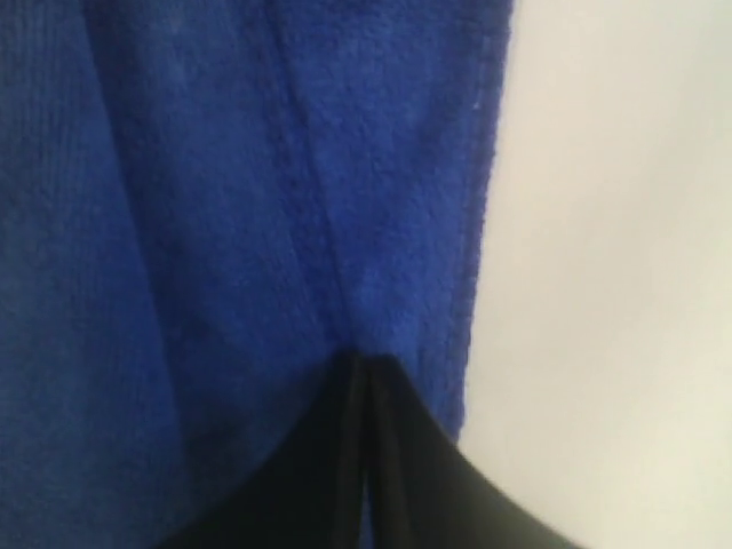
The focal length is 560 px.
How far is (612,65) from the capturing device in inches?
4.38

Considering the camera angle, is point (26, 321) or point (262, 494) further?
point (26, 321)

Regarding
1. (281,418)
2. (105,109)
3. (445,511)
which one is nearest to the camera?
(445,511)

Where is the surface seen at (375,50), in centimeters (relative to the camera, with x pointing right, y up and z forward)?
(0.2, 3.6, 10.2)

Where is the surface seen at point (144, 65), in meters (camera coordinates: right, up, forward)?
(-0.037, 0.031, 0.096)

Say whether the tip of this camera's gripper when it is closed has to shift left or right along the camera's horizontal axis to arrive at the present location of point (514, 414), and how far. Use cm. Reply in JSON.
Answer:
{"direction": "right", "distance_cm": 3.5}

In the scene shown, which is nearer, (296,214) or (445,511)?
(445,511)

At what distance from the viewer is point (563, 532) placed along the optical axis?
0.14 metres

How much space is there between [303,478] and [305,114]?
62mm

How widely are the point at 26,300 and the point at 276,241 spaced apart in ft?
0.15

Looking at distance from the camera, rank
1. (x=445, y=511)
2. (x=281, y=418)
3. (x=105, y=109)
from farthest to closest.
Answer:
1. (x=281, y=418)
2. (x=105, y=109)
3. (x=445, y=511)

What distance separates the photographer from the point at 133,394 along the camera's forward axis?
11.3 cm

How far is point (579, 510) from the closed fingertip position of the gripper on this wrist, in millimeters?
65

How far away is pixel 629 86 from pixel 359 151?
5.5 cm

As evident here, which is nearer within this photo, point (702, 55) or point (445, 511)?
point (445, 511)

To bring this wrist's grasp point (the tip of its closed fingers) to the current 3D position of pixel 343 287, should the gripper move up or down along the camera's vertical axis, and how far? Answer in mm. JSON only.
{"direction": "up", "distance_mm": 25}

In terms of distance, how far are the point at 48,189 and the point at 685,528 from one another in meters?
0.17

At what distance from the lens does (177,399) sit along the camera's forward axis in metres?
0.12

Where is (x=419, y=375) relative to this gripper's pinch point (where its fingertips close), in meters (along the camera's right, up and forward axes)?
(0.012, 0.005, 0.002)

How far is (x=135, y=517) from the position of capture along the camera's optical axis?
0.12 m

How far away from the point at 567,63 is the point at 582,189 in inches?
1.00

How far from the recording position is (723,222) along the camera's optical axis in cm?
12.3

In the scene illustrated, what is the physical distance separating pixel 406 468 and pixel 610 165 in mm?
77

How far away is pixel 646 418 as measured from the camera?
13.5 centimetres

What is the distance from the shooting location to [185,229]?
10.6 centimetres

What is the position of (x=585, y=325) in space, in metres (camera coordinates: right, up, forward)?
(0.049, -0.017, 0.126)

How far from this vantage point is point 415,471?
0.07m
